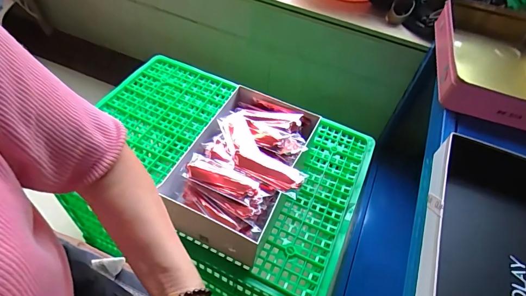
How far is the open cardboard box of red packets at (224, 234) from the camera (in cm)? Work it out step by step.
Endpoints: (266, 94), (199, 242)
Actual size ~ 32.5 cm
Apparent size = sqrt((266 - 199)**2 + (242 - 94)**2) = 162 px
Focal length ~ 330 px
Distance = focal length * actual size / apparent size = 330 * 32.5 / 162 = 66.2 cm
